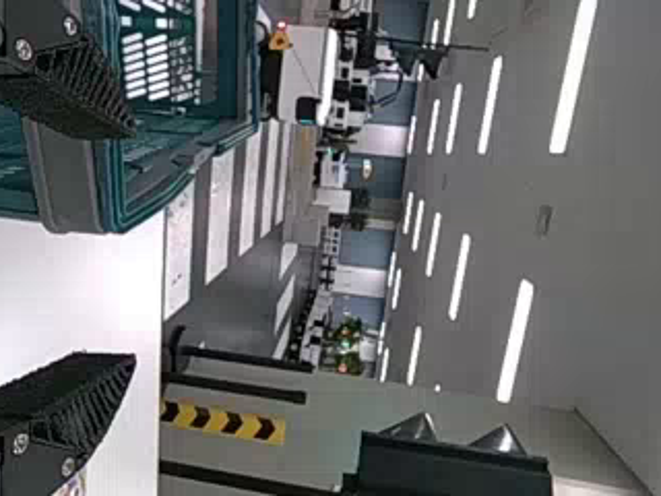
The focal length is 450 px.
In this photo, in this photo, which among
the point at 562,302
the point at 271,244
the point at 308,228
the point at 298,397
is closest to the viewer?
the point at 298,397

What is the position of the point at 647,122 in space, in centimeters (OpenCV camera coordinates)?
(189.8, -75.4, 283.7)

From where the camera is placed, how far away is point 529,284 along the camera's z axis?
4182 mm

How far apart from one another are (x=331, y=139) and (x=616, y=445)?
795.4cm

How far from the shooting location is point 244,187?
13.470 feet

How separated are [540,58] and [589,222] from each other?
2213 mm

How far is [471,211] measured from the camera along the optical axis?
6497mm

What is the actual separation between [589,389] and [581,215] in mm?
1244

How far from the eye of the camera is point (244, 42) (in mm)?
444

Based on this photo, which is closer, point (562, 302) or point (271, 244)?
point (562, 302)

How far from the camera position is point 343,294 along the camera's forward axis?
1262.5 cm

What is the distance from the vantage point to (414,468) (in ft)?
5.736

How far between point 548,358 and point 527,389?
17.63 inches

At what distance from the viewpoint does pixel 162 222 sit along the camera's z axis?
2.136ft

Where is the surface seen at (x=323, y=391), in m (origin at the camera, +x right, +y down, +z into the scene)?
(-0.054, 0.951, 2.975)

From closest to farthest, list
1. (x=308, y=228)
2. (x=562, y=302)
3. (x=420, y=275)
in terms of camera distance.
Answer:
(x=562, y=302)
(x=308, y=228)
(x=420, y=275)

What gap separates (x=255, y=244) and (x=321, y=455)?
274.4cm

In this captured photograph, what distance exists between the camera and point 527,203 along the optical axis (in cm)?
451.1

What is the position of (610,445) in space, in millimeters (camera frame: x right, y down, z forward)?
(1637, 1162, 2764)

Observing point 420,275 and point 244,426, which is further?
point 420,275

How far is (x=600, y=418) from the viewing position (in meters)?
2.904

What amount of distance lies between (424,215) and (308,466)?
320.01 inches

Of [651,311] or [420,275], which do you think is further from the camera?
[420,275]
